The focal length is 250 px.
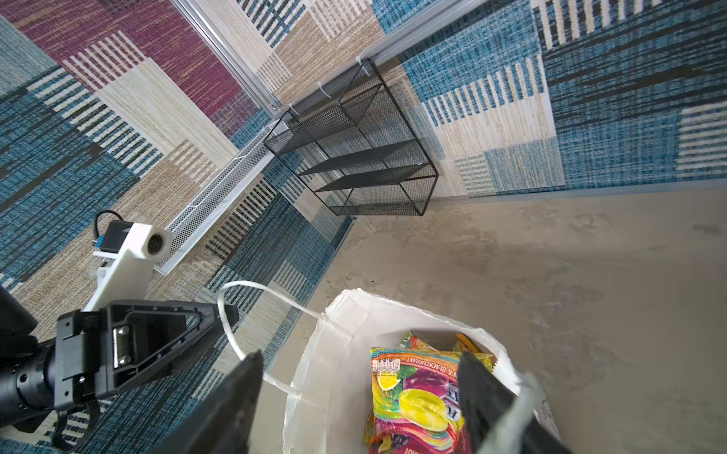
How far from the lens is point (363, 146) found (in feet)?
2.329

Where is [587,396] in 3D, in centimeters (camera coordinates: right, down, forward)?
(28.2, 19.9, 31.4)

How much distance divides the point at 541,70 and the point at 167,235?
0.565 metres

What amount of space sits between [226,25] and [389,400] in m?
0.809

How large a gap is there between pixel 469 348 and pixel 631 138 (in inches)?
17.13

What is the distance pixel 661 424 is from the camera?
27.1 cm

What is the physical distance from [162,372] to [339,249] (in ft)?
2.071

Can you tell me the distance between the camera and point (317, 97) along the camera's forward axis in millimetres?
604

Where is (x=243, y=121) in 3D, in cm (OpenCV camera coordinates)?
(-33.0, -27.5, 73.0)

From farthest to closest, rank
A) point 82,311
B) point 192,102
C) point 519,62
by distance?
point 192,102, point 519,62, point 82,311

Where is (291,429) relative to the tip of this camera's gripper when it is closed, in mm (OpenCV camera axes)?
(-64, 135, 151)

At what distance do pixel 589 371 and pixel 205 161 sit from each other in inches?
33.09

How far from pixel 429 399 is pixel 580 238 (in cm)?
38.7

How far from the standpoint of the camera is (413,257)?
2.062ft

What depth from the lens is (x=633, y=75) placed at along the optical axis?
1.176 ft

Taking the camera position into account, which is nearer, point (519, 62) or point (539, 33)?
point (539, 33)

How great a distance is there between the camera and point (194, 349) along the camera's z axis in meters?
0.239

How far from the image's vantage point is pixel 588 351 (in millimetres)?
338

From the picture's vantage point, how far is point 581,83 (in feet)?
1.286

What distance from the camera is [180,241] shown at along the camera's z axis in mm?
597

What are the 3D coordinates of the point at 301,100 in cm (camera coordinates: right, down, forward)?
(-14.6, -29.1, 64.0)

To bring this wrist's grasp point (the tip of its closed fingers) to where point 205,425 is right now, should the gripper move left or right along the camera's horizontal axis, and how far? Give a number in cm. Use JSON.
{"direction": "left", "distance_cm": 3.7}

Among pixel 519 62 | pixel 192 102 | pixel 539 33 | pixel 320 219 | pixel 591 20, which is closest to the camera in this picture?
pixel 591 20

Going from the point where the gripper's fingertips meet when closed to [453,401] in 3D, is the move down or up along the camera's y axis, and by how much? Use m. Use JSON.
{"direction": "down", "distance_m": 0.097}

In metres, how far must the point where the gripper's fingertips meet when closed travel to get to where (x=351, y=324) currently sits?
0.225

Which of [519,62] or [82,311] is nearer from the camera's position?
[82,311]

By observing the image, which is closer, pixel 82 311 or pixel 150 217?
pixel 82 311
